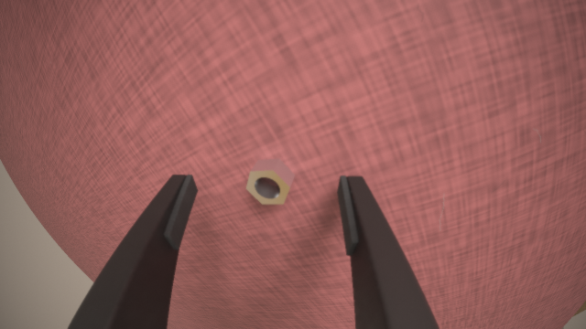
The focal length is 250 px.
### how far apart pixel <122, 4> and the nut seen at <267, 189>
About 4.1 in

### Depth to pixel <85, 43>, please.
About 3.4 in

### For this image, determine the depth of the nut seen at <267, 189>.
About 4.0 in

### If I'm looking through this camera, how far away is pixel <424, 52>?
About 2.5 in

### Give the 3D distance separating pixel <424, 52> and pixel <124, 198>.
About 7.3 in

